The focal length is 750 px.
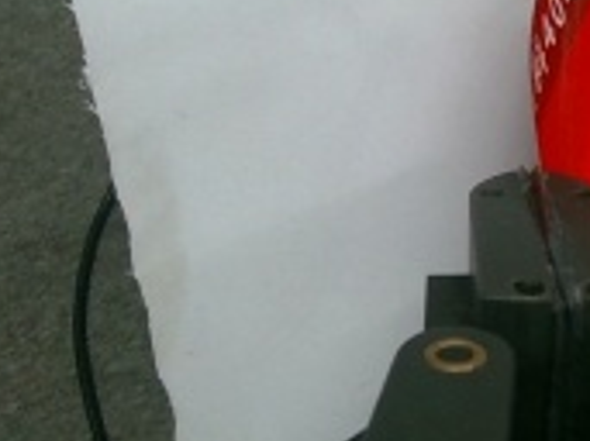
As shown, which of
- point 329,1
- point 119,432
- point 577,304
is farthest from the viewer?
point 119,432

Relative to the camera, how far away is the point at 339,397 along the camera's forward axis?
0.11 metres

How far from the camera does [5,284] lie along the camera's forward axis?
2.814 ft

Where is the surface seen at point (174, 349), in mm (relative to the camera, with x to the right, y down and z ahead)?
(-17, 19, 117)

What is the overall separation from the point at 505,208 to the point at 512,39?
52 mm

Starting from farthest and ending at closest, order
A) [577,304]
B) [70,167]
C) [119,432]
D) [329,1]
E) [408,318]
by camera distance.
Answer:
1. [70,167]
2. [119,432]
3. [329,1]
4. [408,318]
5. [577,304]

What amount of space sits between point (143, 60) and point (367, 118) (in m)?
0.04

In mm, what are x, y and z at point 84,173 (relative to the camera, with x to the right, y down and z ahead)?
(-226, -53, 892)

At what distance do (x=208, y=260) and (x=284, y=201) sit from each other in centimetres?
1.5

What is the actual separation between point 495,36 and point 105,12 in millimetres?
71

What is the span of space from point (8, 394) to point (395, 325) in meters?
0.78

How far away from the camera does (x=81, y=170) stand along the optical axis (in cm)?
89.3

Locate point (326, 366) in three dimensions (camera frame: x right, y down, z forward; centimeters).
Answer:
(0.5, 2.2, 11.3)

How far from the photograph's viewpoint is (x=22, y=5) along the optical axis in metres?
0.99

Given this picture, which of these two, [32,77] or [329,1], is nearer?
[329,1]

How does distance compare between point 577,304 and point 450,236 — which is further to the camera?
point 450,236

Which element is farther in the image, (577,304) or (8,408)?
(8,408)

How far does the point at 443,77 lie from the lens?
0.426ft

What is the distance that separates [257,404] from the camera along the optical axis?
0.11m

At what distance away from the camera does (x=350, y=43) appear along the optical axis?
13.5 centimetres

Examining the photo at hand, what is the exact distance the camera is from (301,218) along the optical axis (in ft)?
0.40

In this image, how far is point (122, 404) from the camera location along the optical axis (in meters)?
0.80

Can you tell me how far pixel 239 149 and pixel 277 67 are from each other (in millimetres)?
18
